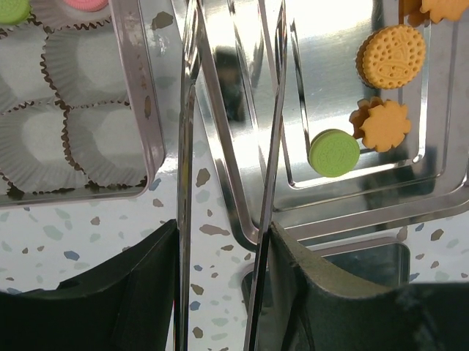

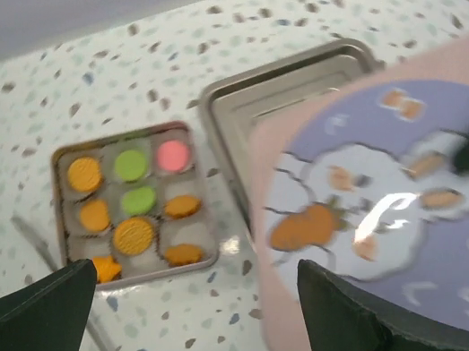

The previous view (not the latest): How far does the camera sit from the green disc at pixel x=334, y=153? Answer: roughly 25.7 cm
